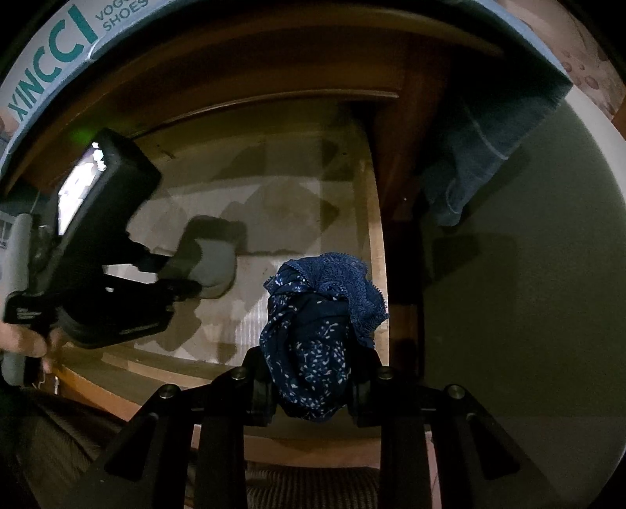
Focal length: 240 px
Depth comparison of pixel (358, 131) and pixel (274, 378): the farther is pixel (358, 131).
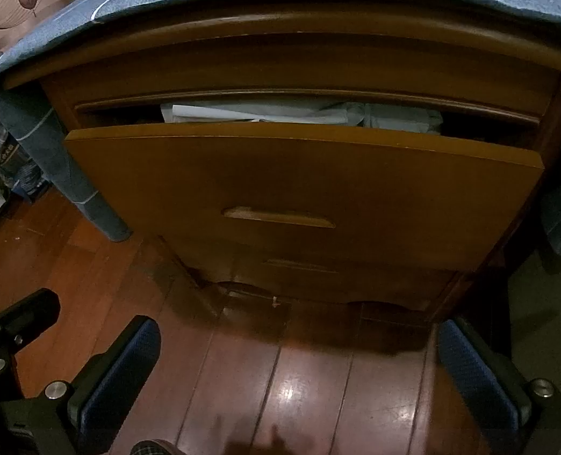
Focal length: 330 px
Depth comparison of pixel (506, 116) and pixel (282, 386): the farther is pixel (282, 386).
